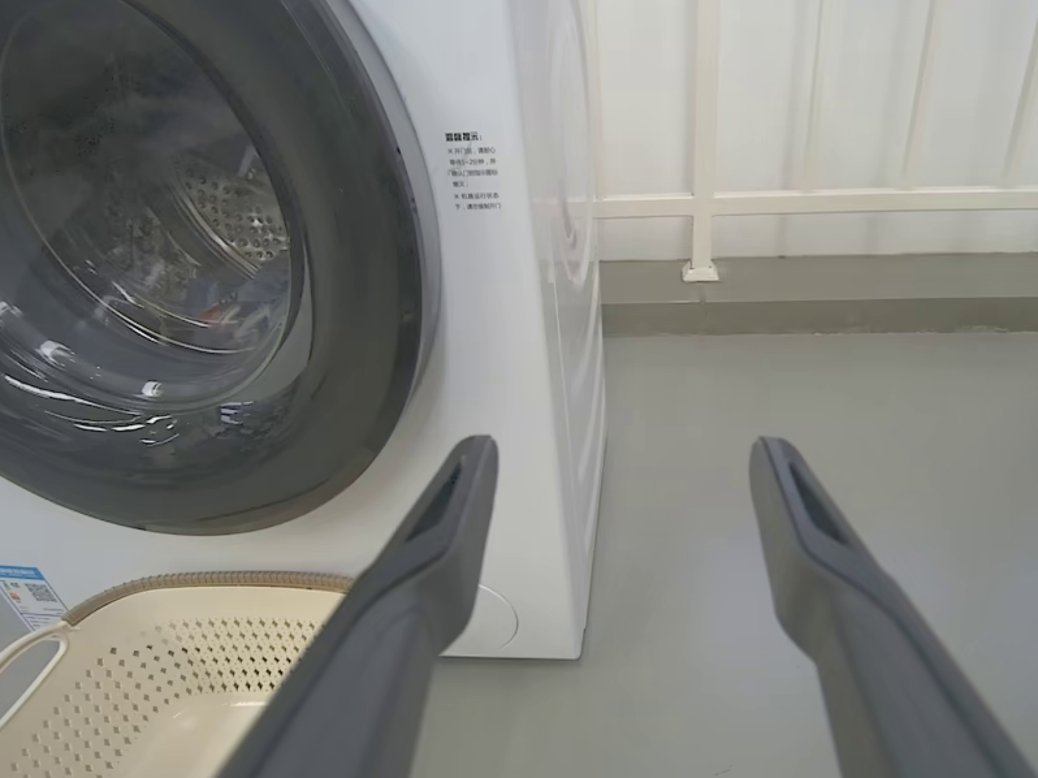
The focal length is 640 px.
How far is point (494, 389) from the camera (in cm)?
43.9
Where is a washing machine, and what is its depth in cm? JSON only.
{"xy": [184, 129], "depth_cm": 41.0}
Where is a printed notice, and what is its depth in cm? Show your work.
Pixel: (474, 159)
Endpoints: (471, 132), (477, 211)
Size in the image = √((477 − 471)² + (211 − 132)²) = 79 px
Actual size ≈ 4.5 cm
Distance from the camera = focal length × actual size ÷ size in the image = 640 × 4.5 ÷ 79 = 36.5 cm
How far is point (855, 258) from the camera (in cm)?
129.2
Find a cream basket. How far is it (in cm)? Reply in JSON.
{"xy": [109, 744], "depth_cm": 50.8}
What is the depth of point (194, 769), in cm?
51.9
